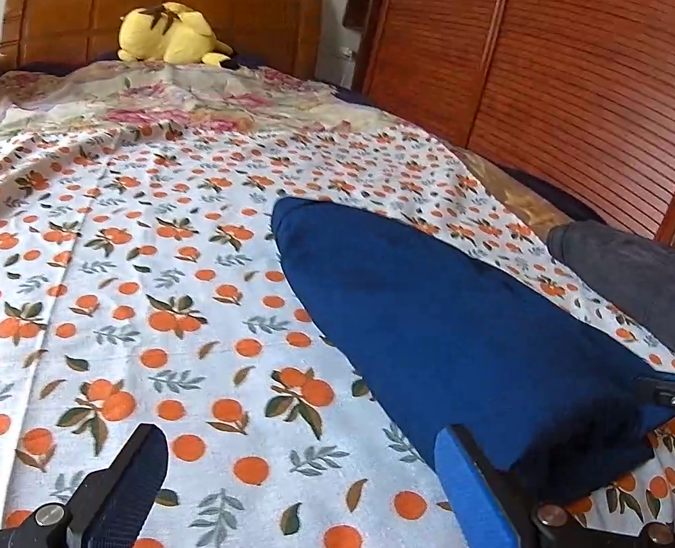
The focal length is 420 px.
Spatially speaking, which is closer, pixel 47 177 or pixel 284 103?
pixel 47 177

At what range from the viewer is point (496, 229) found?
2.114ft

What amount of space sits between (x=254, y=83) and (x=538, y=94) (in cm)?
96.2

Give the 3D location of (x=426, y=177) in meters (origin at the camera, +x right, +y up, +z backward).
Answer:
(0.171, 0.186, -0.770)

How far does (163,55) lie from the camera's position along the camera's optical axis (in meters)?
1.341

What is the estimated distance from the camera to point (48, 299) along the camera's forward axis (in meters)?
0.291

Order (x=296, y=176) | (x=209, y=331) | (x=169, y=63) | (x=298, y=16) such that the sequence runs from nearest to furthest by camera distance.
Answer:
(x=209, y=331) → (x=296, y=176) → (x=169, y=63) → (x=298, y=16)

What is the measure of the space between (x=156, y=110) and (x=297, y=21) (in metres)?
1.116

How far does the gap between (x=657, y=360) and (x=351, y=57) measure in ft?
6.548

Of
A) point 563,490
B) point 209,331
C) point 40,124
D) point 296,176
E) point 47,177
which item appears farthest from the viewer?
point 40,124

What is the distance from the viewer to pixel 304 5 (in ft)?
5.538

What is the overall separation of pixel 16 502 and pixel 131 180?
0.486 metres

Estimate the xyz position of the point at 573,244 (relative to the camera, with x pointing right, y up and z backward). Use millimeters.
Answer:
(343, 51, -536)

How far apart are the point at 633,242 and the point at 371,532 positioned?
0.561 metres

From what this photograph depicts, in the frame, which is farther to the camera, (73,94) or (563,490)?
(73,94)

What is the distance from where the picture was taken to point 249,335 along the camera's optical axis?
0.313m

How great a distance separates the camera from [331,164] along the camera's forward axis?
74.3cm

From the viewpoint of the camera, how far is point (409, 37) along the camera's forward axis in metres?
1.377

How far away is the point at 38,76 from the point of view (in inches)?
42.98

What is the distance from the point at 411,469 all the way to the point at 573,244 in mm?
459

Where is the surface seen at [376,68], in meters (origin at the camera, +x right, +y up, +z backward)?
(0.176, 0.863, -1.588)

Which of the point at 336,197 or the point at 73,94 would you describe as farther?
the point at 73,94

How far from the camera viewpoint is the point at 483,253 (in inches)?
21.77
